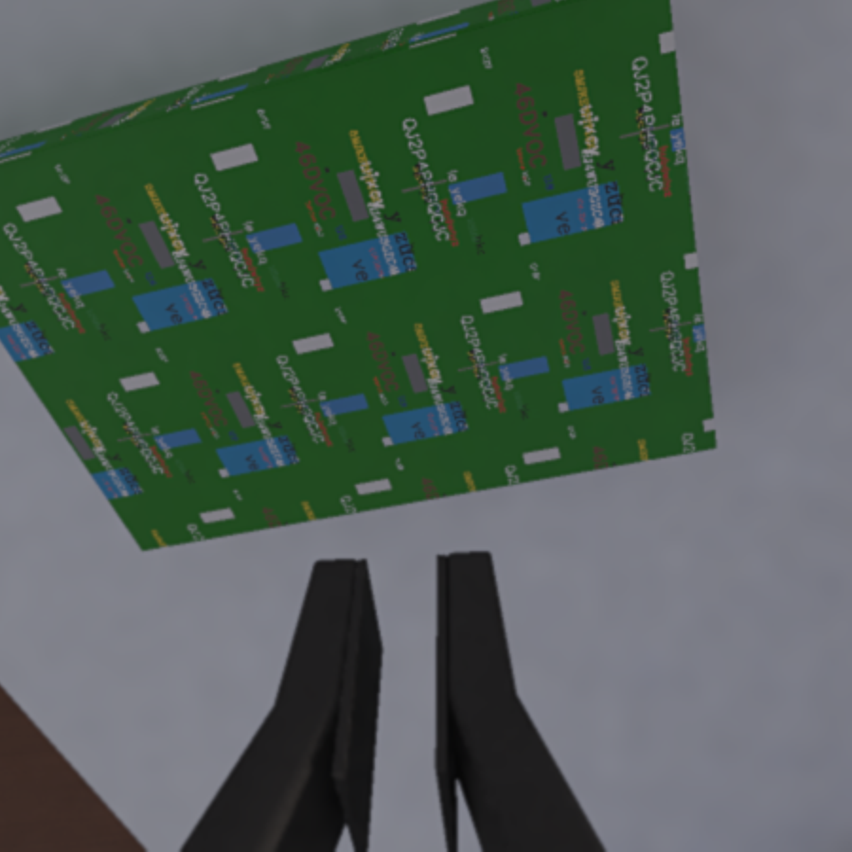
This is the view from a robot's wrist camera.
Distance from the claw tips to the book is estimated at 12.0 cm.
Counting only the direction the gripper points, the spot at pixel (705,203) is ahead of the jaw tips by 14.2 cm.
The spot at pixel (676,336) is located 13.6 cm from the end effector's fingertips.
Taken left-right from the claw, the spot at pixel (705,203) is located 8.3 cm right.
